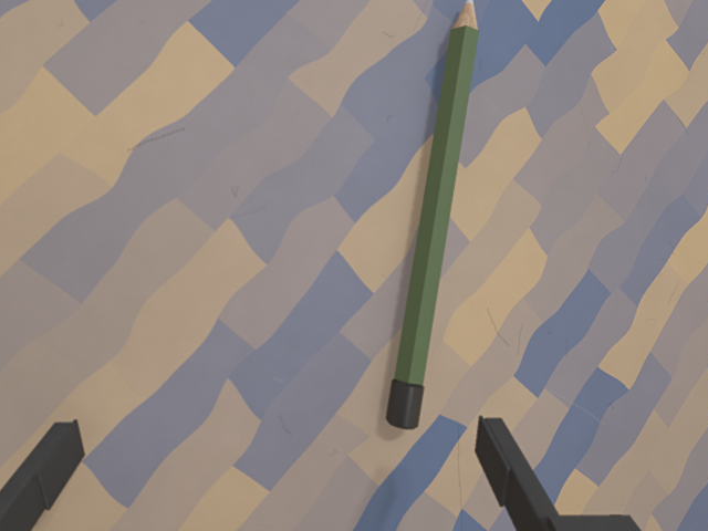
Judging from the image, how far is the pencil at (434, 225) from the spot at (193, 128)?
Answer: 76 mm
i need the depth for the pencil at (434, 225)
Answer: 144 mm
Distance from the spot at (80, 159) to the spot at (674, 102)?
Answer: 216 mm
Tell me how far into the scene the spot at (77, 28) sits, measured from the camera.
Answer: 114 mm
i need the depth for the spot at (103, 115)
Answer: 116 mm
